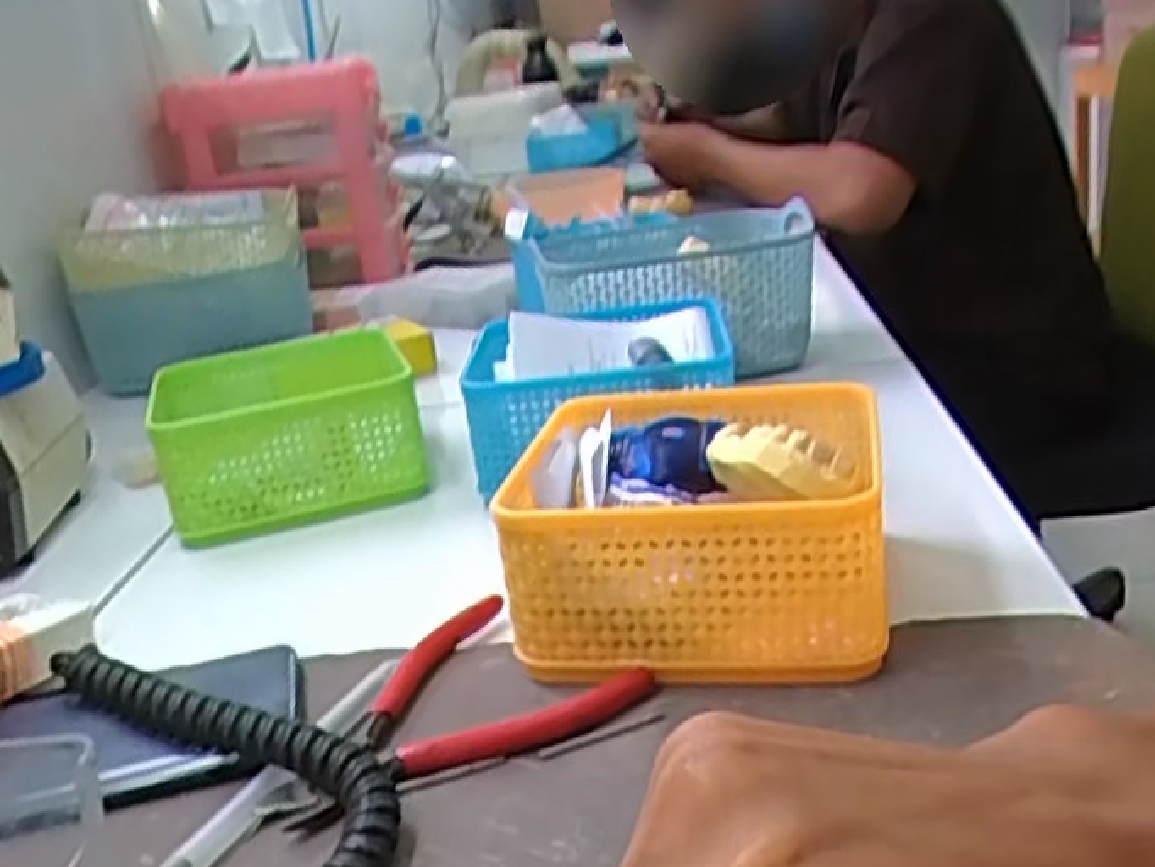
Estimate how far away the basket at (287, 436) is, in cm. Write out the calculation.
Opposite edges: (155, 462), (418, 403)
Physical size ~ 14.3 cm
Size in pixels = sqrt((418 - 155)**2 + (462 - 403)**2) = 270 px
Focal length ~ 1190 px
Distance = focal length * physical size / size in pixels = 1190 * 14.3 / 270 = 63.0 cm
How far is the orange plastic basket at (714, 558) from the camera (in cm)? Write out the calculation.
Opposite edges: (493, 526), (884, 526)
Physical size ~ 14.9 cm
Size in pixels = 884 - 493 = 391 px
Distance = focal length * physical size / size in pixels = 1190 * 14.9 / 391 = 45.3 cm
